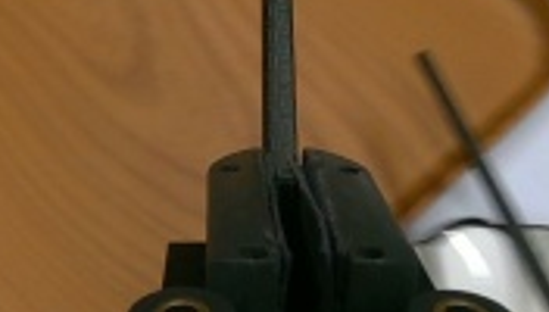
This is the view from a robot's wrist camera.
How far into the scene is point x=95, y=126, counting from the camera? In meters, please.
Approx. 0.222 meters.
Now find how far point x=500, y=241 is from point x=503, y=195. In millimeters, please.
Approx. 40 millimeters.
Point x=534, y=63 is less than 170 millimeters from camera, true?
No.
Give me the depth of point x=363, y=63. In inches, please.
Approx. 9.9 inches.
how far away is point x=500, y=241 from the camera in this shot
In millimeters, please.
Approx. 202 millimeters.
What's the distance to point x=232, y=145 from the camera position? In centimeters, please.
Approx. 22.9 centimeters.
